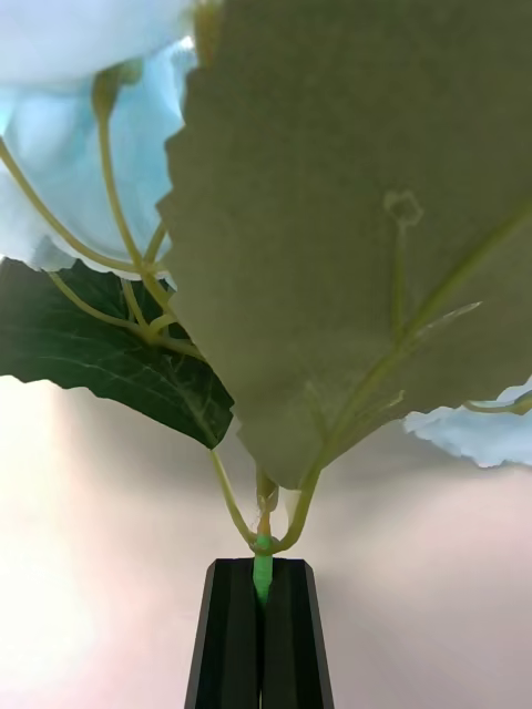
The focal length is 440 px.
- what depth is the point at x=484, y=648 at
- 12.1 cm
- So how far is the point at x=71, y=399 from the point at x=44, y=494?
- 3.1 cm
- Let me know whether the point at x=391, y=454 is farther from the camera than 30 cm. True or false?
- false
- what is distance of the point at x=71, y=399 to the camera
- 14.3 cm
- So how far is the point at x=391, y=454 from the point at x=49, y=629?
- 11.6 cm
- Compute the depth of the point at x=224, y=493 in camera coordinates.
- 13.2 cm
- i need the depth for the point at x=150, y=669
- 12.5 cm
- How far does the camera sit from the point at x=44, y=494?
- 13.7 cm
